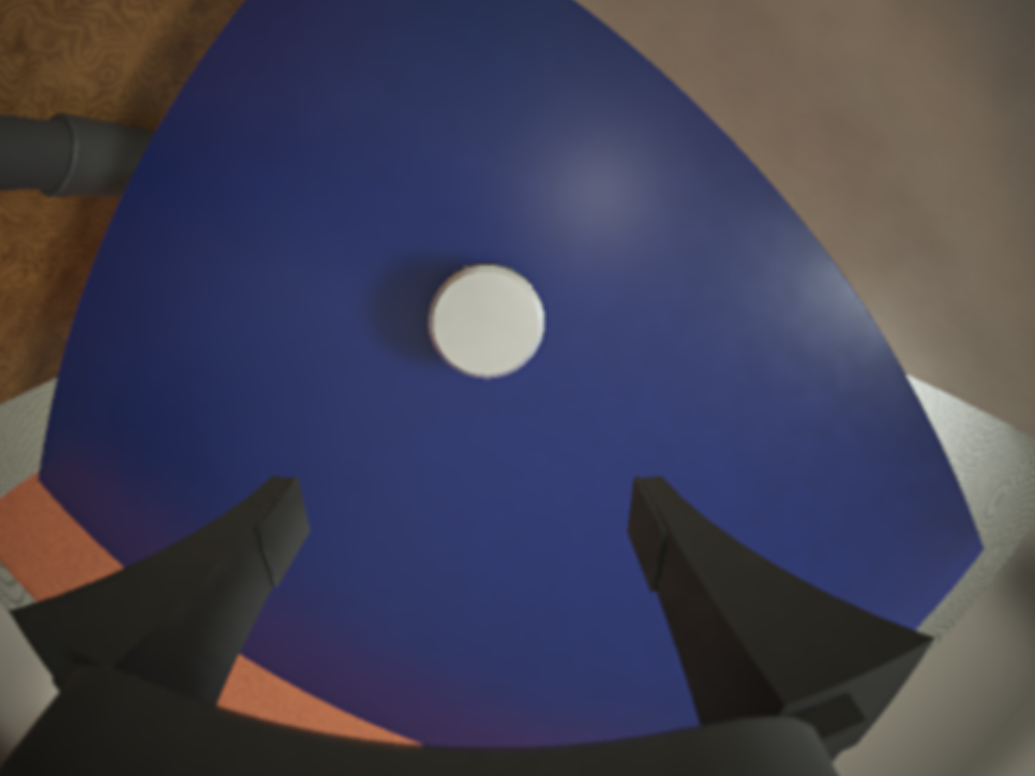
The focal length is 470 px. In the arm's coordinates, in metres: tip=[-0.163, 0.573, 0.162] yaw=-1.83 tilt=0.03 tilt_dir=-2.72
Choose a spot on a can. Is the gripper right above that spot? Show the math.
Can: pixel (485, 320)
Spot straight below the gripper: (481, 311)
Gap right in the image ≈ 0.003 m
Gap up in the image ≈ -0.007 m
Image right, in the arm's axes = (cos(yaw), sin(yaw)) = (cos(-1.83), sin(-1.83)) = (-0.256, -0.967)
Image up, in the arm's axes = (-sin(yaw), cos(yaw)) = (0.967, -0.256)
Move = gap right × image right + gap up × image up = 0.003 × (-0.256, -0.967) + (-0.007) × (0.967, -0.256) = (-0.008, -0.001) m
Goal = tip + move = (-0.163, 0.573) + (-0.008, -0.001) = (-0.171, 0.572) m
Length of the move = √((-0.008)² + (-0.001)²) = 0.008 m
Lined up (within 0.02 m)? 0.008 < 0.02, so yes
